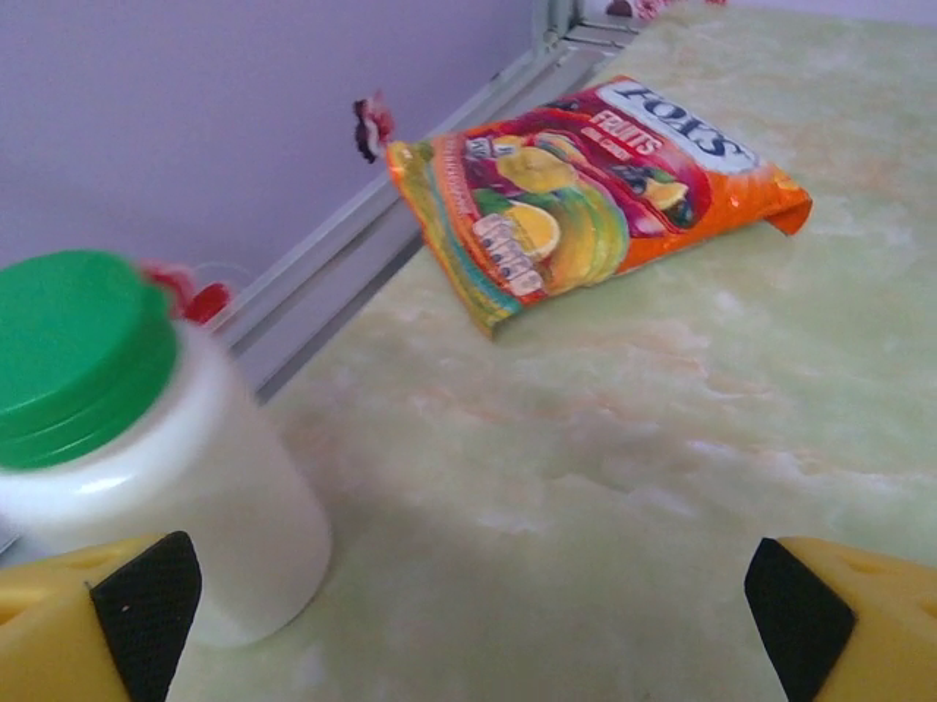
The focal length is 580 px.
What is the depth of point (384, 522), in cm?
18.0
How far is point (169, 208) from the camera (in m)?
0.271
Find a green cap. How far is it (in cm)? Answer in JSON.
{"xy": [79, 353], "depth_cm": 9.1}
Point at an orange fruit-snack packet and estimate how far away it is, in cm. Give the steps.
Position in the image: (586, 190)
Edge pixels: (427, 242), (733, 141)
Size in pixels = √((733 - 427)² + (242 - 141)²) = 322 px
Real size ≈ 14.0 cm
Depth = focal length · real size / size in pixels = 580 · 14.0 / 322 = 25.2 cm
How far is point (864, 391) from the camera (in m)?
0.196
